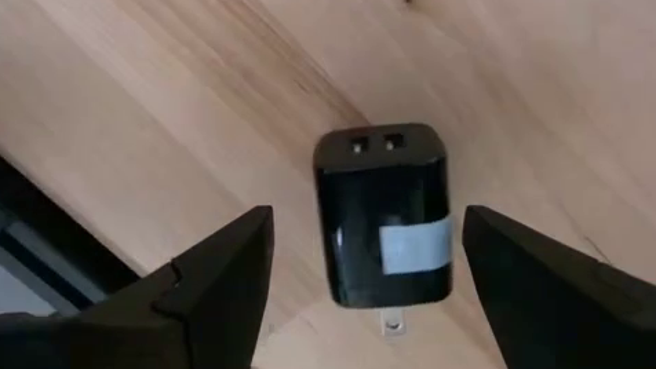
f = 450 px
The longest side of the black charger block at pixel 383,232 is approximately 4.6 cm.
